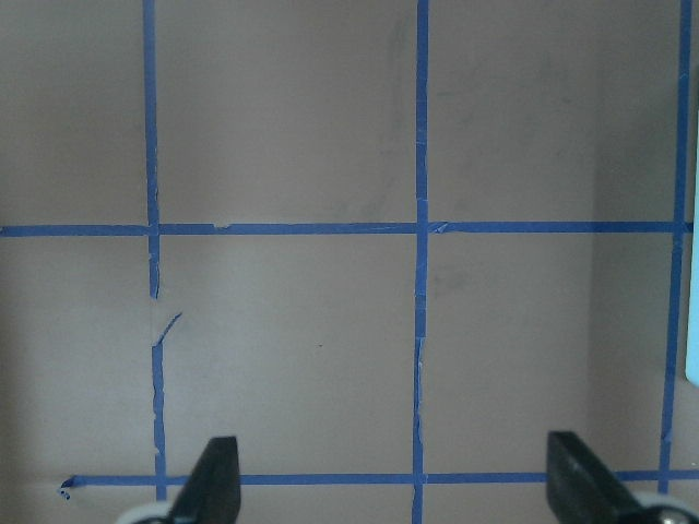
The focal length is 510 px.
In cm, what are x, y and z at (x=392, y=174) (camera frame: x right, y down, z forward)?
(3.7, -8.1, 46.4)

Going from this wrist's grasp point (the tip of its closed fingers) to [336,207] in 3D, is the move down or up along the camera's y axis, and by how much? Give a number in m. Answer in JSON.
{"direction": "up", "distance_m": 0.107}

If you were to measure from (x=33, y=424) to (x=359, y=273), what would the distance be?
344mm

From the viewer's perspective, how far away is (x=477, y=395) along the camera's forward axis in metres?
0.484

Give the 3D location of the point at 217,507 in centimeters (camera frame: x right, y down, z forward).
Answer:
(-3.2, 5.9, 12.2)

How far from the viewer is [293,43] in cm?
45.3

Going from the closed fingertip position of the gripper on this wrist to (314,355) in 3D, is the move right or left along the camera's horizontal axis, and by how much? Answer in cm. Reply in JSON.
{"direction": "left", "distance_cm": 4.7}

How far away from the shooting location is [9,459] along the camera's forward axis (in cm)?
48.7

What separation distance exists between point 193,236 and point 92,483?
261 millimetres

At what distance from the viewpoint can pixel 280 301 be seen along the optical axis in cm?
47.5

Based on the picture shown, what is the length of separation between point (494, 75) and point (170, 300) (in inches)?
14.18

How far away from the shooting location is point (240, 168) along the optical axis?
0.463m

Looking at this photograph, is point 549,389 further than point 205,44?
Yes

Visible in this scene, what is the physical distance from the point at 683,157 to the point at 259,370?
17.28 inches

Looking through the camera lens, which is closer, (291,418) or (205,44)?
(205,44)

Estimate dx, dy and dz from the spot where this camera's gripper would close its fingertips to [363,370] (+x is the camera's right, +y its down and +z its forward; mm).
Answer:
(-1, 45, 321)

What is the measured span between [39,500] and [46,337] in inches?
6.40

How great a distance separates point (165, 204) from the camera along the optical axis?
18.32 inches

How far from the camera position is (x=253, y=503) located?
493mm

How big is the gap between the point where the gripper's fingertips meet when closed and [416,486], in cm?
37.3

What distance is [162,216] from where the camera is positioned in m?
0.466

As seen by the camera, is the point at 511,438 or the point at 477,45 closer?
the point at 477,45

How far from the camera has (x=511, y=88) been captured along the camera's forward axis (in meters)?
0.458

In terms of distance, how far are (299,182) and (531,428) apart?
32.1 centimetres

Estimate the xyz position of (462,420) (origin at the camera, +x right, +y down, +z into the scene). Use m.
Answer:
(0.106, 0.152, 0.487)
